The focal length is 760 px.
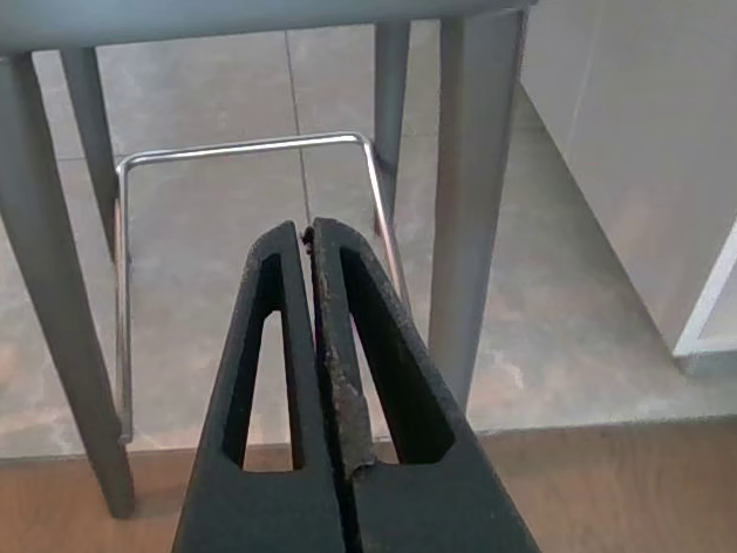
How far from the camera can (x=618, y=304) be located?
99.7 cm

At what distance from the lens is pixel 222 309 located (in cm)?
94.4

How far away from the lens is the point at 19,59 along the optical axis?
1.452 ft

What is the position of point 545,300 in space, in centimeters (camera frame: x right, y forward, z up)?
(21.2, 99.3, -3.1)

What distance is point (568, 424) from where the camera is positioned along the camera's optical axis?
0.86 meters

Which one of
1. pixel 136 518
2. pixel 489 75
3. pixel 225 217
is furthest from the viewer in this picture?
pixel 225 217

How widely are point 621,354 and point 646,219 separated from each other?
172mm

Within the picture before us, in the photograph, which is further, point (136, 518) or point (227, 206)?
point (227, 206)

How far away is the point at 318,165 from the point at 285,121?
0.454 feet

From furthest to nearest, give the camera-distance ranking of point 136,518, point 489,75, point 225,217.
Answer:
point 225,217 > point 136,518 > point 489,75

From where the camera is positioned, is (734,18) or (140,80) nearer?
(734,18)

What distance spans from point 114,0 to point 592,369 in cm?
69.2

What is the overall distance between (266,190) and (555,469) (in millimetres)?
556

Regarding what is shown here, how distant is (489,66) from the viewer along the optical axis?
1.645 ft

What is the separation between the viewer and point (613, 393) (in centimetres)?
89.3

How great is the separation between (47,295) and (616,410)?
0.62 meters

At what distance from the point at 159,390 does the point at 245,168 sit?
42.1 centimetres

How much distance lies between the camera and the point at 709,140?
728 mm

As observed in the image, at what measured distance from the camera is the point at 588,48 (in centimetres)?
96.1

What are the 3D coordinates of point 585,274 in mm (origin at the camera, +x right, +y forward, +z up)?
(269, 1028, 2)

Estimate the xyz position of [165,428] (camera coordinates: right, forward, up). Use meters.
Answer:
(-0.229, 0.815, -0.170)

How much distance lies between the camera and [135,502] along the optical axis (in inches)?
29.00

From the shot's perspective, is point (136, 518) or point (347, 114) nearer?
point (136, 518)
